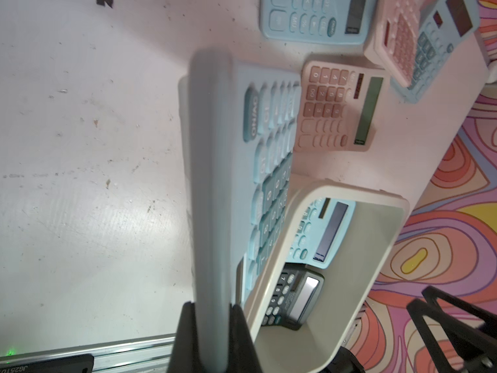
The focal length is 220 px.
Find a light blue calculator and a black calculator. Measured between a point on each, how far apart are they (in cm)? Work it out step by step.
Light blue calculator: at (451, 19), depth ~ 36.7 cm
Black calculator: at (300, 282), depth ~ 38.1 cm
Difference in the image plane ~ 48.6 cm
Depth difference = 38.1 - 36.7 = 1.4 cm
Distance = sqrt(difference in the image plane**2 + depth difference**2) = sqrt(48.6**2 + 1.4**2) = 48.6 cm
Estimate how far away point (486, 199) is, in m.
0.571
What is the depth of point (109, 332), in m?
0.327
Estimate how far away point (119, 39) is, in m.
0.209
